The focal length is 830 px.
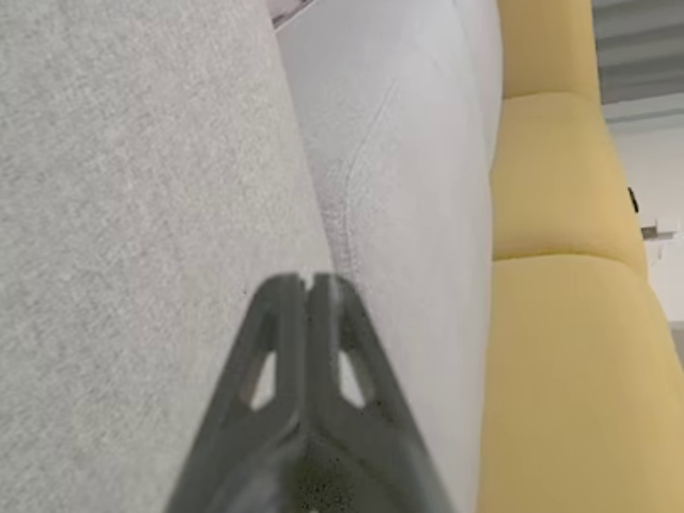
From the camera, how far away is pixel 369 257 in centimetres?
66.3

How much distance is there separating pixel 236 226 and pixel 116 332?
0.09 m

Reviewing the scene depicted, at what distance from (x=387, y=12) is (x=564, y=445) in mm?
663

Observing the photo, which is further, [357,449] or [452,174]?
[452,174]

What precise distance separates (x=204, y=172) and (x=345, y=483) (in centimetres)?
21.0

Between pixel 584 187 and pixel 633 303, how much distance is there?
51.8cm

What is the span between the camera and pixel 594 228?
1.82 m

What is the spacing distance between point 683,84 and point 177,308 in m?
3.75

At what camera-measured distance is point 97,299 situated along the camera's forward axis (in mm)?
204

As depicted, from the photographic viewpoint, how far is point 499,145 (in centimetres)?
238.2

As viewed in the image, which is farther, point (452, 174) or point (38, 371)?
point (452, 174)

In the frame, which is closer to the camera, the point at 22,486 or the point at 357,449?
the point at 357,449

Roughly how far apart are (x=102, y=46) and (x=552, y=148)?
2176 millimetres

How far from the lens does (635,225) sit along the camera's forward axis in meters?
1.95

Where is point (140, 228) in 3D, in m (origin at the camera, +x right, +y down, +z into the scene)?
(-0.056, -0.008, 0.228)

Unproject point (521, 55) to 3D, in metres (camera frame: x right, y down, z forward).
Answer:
(0.592, -0.667, 2.759)

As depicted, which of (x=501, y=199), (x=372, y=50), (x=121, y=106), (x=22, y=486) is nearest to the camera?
(x=22, y=486)

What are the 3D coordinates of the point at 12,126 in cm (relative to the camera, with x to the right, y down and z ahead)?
(-7.3, -2.9, 18.0)

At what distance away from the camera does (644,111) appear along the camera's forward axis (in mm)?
3524

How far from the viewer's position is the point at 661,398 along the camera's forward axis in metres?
1.29

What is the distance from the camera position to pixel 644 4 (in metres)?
3.47

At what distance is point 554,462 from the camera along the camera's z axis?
3.817 ft

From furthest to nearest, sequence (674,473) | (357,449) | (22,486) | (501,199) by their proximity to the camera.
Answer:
(501,199)
(674,473)
(22,486)
(357,449)
